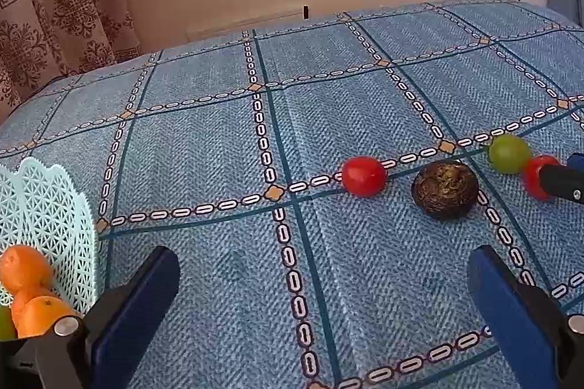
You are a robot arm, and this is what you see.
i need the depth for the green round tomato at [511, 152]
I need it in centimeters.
21.6 cm or so.
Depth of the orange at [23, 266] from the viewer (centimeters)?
The depth is 15.6 cm.
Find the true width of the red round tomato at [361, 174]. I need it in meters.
The red round tomato at [361, 174]: about 0.028 m.
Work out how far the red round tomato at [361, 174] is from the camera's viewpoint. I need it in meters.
Roughly 0.219 m from the viewpoint.
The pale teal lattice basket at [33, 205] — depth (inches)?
Approximately 7.7 in.
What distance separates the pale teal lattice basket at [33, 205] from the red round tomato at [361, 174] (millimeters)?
It's about 233 mm.
